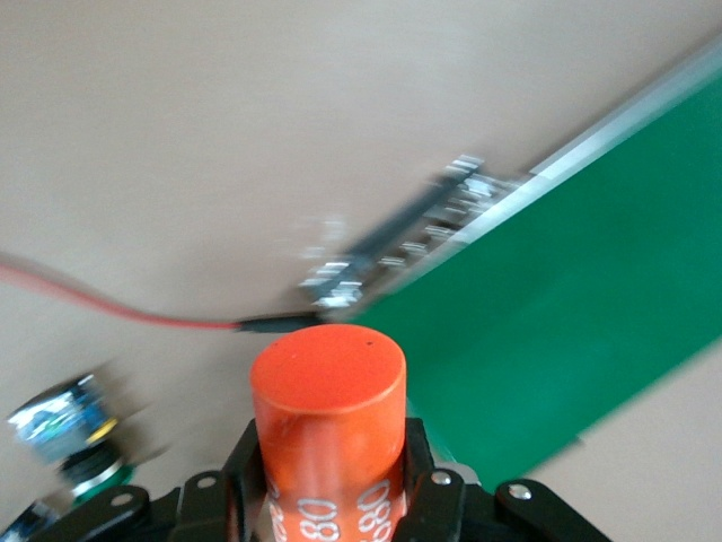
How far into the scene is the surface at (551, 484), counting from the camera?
about 0.36 m
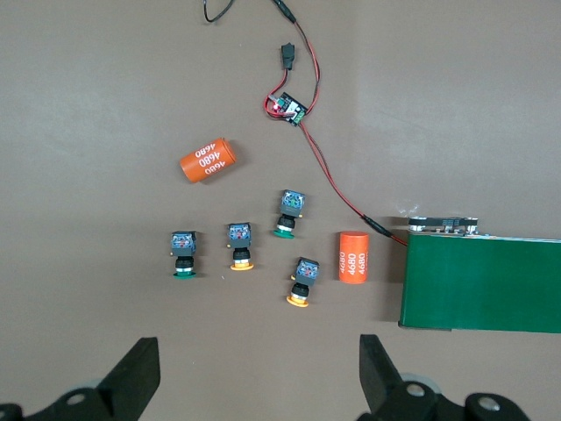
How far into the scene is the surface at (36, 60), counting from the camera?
about 0.55 m
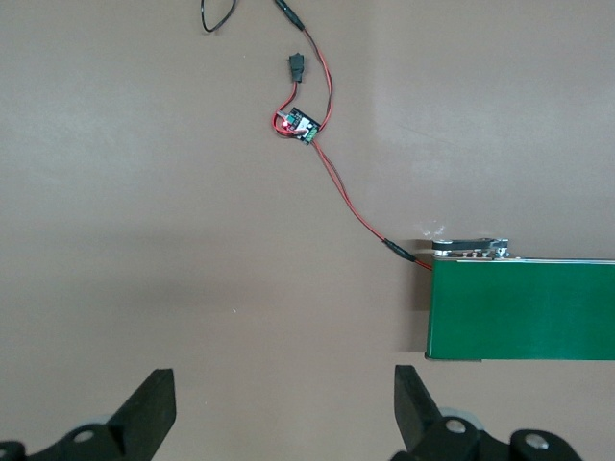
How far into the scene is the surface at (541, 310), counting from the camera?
about 0.54 m
